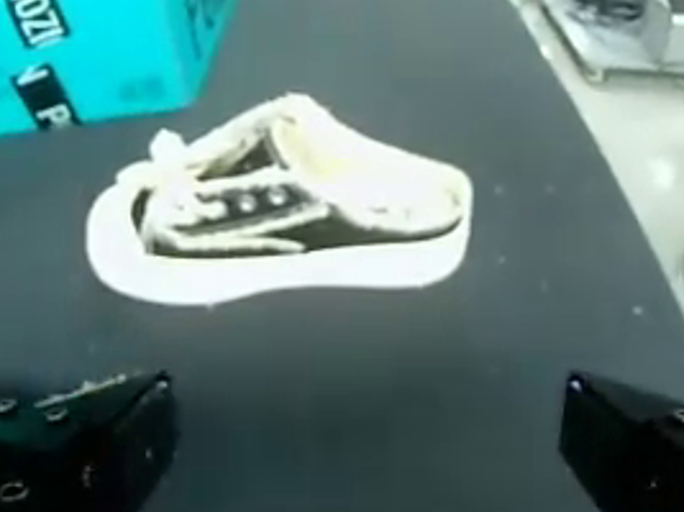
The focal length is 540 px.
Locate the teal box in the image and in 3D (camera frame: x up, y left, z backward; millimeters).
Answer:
[111,14], at (211, 211, -420)

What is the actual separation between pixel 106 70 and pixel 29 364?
11.37 inches

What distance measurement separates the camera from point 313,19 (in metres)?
0.626

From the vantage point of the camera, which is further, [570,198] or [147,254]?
[570,198]

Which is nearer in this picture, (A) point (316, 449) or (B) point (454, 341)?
(A) point (316, 449)

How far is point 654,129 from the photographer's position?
157.5 centimetres

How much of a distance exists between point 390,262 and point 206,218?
0.116 m

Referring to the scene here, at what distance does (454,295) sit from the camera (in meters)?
0.346

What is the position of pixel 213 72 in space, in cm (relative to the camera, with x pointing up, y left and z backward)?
(19.7, 14.2, -55.6)

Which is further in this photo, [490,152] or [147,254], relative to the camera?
[490,152]

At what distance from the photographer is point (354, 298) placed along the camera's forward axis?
351 mm

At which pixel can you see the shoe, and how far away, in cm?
[288, 229], 31.3 cm

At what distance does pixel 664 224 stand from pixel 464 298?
1.260 meters

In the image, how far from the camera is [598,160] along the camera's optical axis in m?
0.421

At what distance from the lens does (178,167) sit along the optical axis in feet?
1.057

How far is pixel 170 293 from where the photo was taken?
0.350 meters

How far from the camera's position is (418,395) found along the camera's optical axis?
11.92 inches

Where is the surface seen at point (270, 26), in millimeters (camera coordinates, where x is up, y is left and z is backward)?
(279, 91, -620)

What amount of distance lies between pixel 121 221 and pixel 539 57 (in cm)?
45.8
